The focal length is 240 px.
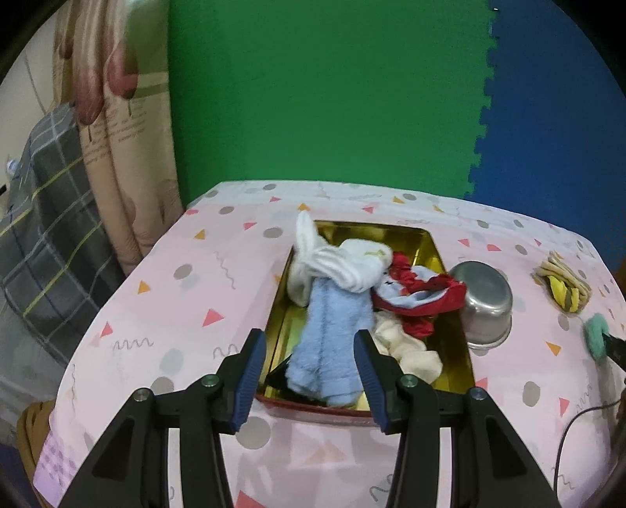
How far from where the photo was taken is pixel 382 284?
0.232 metres

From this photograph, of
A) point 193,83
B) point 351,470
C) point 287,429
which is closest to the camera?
point 351,470

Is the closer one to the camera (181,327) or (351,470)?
(351,470)

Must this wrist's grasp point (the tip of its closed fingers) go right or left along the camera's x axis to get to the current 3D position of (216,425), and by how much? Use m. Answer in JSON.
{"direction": "left", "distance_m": 0.030}

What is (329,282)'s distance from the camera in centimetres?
21.6

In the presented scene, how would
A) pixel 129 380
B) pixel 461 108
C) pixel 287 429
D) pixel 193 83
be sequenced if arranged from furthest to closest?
pixel 193 83 > pixel 461 108 > pixel 129 380 > pixel 287 429

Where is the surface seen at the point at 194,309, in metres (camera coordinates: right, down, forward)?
(-0.141, 0.050, 0.271)

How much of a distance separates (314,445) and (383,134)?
54.5cm

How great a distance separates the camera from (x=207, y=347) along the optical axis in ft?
0.759

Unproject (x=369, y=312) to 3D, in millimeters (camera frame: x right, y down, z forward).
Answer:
(55, 39, 207)

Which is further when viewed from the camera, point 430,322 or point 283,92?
point 283,92

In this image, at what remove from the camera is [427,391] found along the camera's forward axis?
0.221 feet

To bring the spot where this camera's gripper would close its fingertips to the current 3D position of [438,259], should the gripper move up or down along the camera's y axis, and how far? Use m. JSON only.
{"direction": "up", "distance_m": 0.047}

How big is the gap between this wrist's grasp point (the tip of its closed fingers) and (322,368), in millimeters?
52

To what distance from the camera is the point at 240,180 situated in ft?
1.921

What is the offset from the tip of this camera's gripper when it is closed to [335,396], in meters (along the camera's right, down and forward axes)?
(0.019, 0.057, 0.025)

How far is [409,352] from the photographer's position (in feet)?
0.614

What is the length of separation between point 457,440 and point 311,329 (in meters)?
0.139

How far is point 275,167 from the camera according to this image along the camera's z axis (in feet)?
1.796

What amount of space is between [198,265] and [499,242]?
53.5 cm

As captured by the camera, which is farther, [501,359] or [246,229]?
[246,229]

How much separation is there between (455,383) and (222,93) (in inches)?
27.10

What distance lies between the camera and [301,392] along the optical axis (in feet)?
0.541

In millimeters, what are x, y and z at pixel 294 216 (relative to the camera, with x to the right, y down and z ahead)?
(-26, -94, 420)

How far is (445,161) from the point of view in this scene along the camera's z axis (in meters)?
0.444

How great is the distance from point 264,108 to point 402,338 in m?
0.538

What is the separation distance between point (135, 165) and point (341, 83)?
0.453 m
